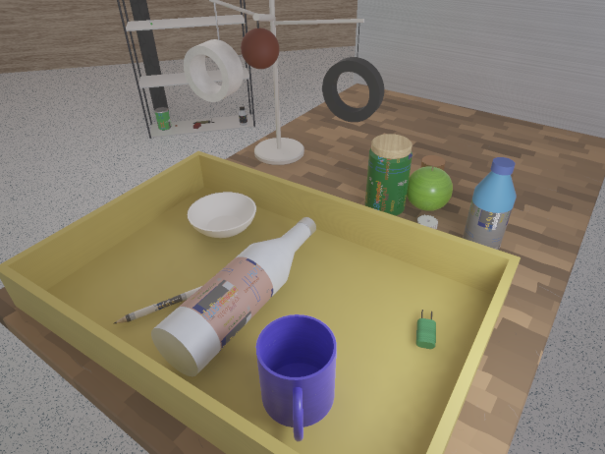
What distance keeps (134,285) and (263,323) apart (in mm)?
218

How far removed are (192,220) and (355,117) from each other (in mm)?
360

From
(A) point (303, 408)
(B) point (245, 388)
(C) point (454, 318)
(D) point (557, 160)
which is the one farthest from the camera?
(D) point (557, 160)

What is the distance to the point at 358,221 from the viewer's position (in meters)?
0.733

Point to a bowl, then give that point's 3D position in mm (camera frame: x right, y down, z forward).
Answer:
[222,214], at (-146, -22, 827)

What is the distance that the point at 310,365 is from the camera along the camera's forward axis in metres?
0.566

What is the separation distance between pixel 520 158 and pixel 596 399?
0.713 meters

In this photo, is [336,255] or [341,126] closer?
[336,255]

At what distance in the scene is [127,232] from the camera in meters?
0.783

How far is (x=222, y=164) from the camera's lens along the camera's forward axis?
2.783 ft

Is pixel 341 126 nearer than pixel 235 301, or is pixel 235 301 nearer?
pixel 235 301

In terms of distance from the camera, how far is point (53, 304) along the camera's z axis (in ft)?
1.849

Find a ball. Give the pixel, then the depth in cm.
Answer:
[259,48], 75.3 cm

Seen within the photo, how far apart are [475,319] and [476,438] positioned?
0.174 metres

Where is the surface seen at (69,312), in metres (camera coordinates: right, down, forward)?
(-0.283, 0.104, 0.551)

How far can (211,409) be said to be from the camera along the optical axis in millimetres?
447

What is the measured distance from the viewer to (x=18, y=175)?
7.203 ft

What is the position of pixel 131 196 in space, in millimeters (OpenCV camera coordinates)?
(-289, -52, 765)

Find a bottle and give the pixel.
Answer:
(491, 205)

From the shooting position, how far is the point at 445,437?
1.377 feet
